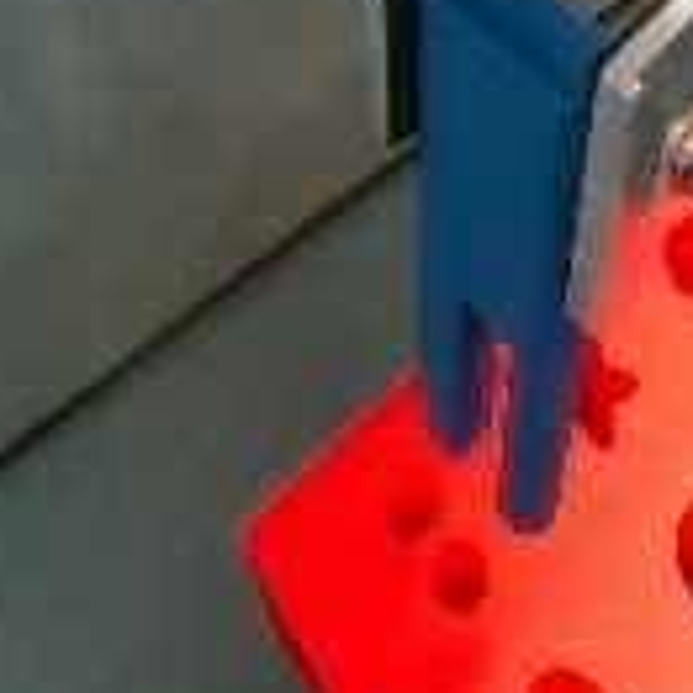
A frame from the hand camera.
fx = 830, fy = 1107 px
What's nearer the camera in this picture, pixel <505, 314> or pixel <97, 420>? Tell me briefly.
Pixel <505, 314> is nearer the lens.
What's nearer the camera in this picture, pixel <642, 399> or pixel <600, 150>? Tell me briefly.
Pixel <600, 150> is nearer the lens.
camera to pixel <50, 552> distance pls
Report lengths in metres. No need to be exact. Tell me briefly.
0.34 meters.
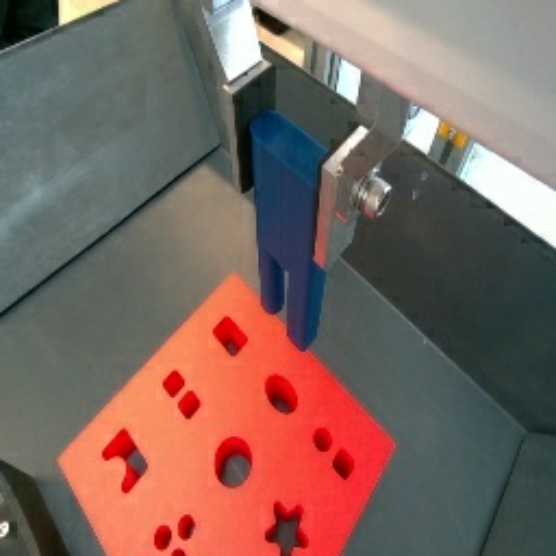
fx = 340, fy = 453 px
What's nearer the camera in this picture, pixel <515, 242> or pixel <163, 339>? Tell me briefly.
Pixel <515, 242> is nearer the lens.
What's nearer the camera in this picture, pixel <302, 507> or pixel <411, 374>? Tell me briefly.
Pixel <302, 507> is nearer the lens.
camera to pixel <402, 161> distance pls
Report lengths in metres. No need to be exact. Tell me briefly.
0.37 meters.
